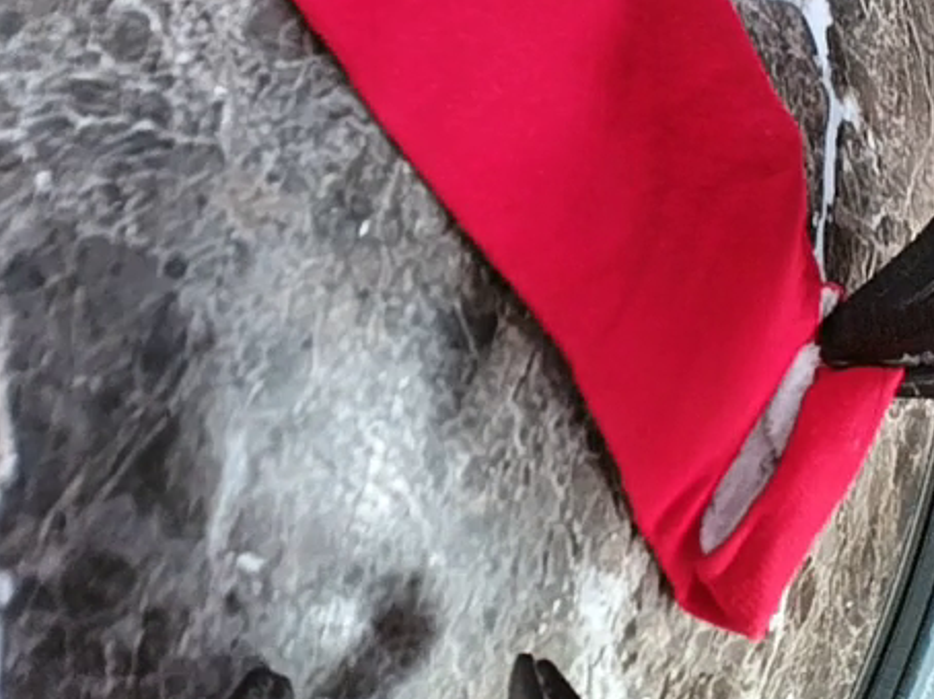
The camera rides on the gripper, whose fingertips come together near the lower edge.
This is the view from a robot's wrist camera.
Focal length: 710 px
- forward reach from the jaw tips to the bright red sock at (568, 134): 5.3 centimetres.
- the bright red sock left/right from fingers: Right 2.8 centimetres.
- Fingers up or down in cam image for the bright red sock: Up.
